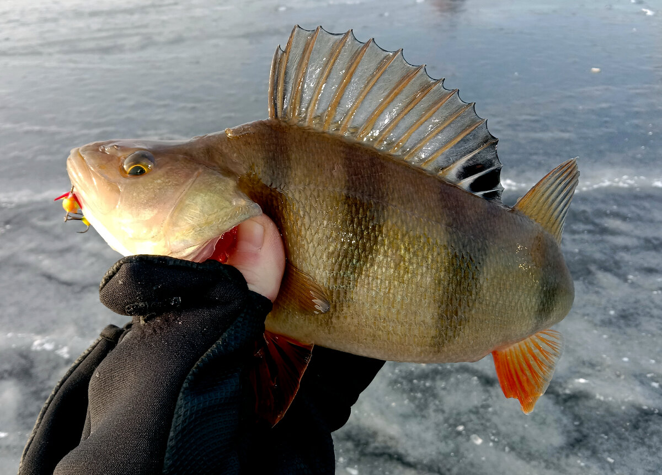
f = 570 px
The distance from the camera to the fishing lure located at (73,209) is 9.4 inches.
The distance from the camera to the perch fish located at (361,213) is 9.7 inches.
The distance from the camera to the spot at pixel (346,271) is 9.7 inches.
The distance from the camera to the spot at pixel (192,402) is 7.9 inches.
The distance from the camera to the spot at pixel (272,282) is 9.6 inches.
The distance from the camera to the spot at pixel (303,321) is 10.0 inches.
